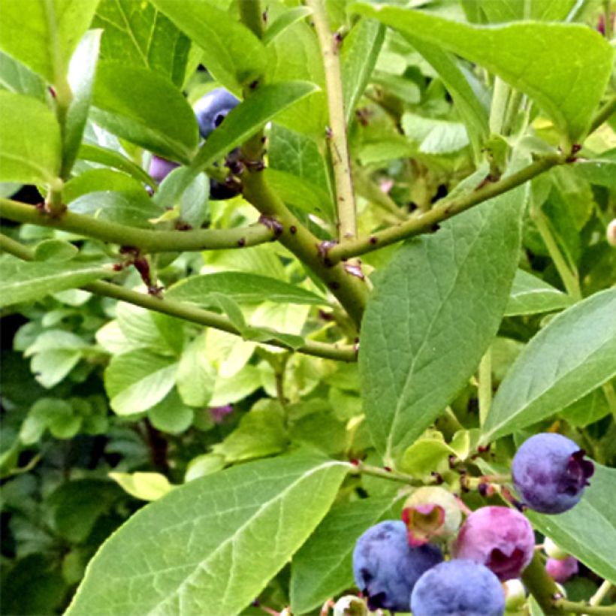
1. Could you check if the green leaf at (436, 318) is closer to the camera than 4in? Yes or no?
No.
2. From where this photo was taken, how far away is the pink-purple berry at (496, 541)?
Approx. 8.8in.
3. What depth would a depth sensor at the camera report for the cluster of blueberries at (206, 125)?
Approx. 9.8in.
